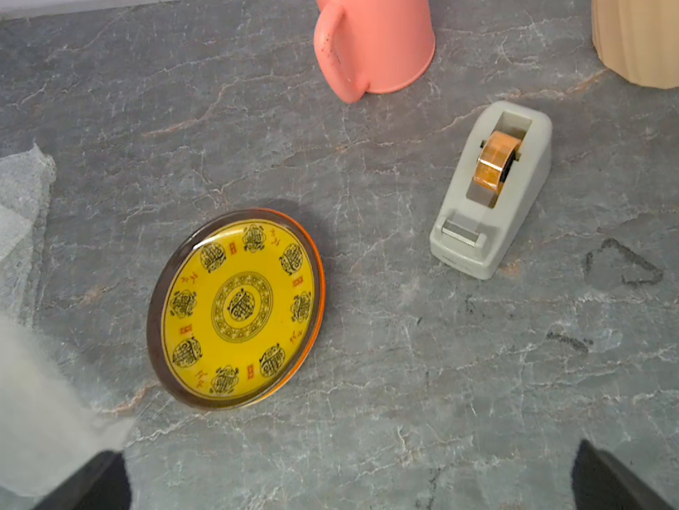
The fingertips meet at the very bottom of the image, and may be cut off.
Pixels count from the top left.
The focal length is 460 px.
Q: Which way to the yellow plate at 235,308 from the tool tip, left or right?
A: left
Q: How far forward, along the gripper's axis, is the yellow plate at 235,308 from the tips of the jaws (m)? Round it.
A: 0.24
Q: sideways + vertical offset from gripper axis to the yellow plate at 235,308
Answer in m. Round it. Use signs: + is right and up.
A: (-0.09, -0.14)
